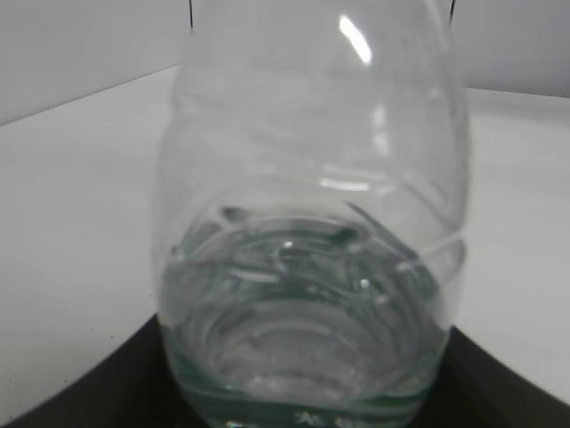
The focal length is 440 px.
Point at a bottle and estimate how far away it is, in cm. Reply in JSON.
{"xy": [313, 174], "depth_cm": 32.0}
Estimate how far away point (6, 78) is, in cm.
41.3
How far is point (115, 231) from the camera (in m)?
0.26
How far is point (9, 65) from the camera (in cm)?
41.4
